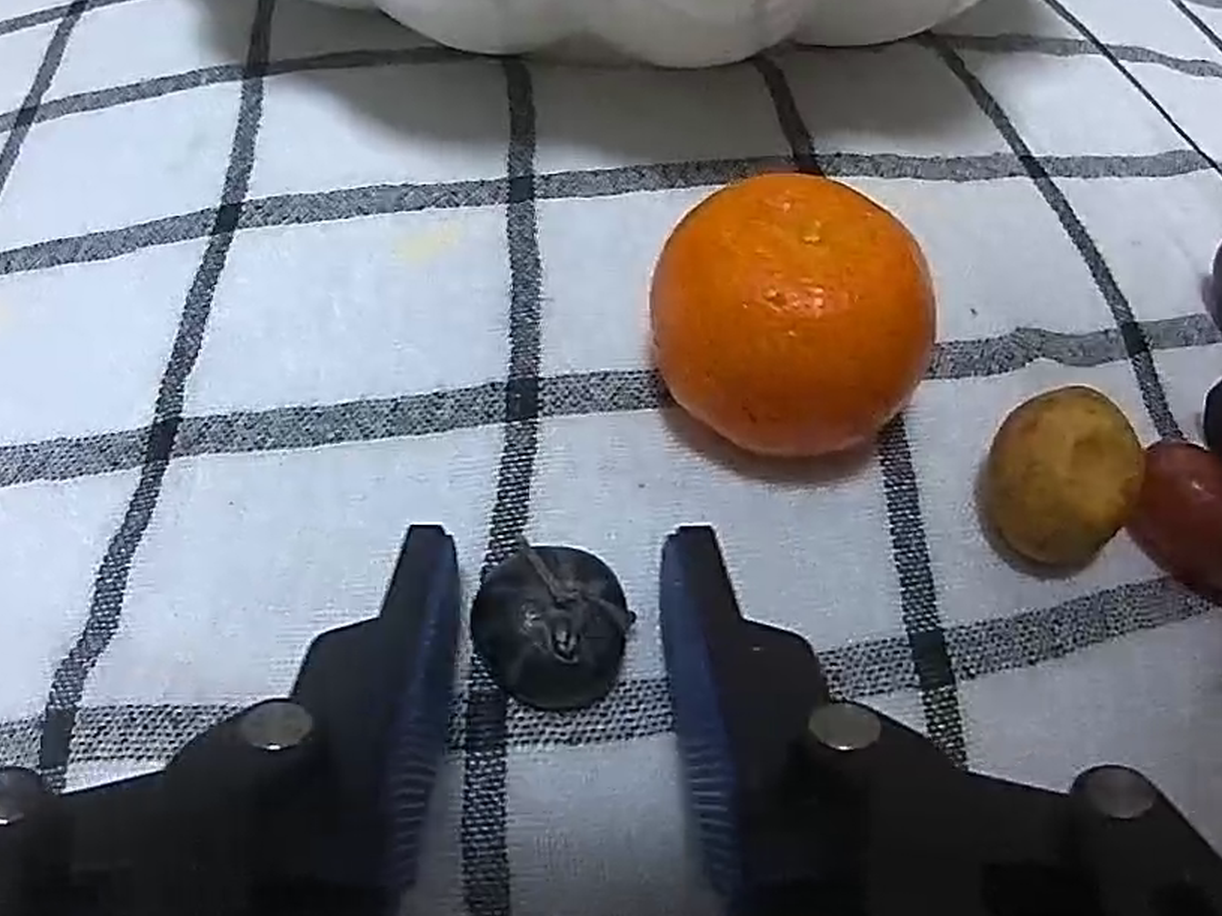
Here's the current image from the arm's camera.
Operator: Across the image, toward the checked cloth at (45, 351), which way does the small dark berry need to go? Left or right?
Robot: left
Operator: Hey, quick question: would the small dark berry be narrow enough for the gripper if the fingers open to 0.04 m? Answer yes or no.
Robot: yes
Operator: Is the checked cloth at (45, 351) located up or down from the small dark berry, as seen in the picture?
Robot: up
